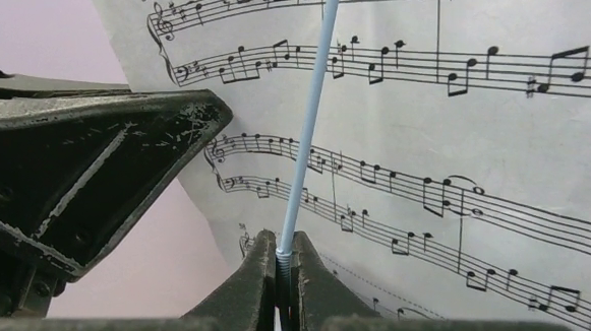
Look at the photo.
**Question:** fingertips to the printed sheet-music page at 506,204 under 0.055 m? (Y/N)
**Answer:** N.

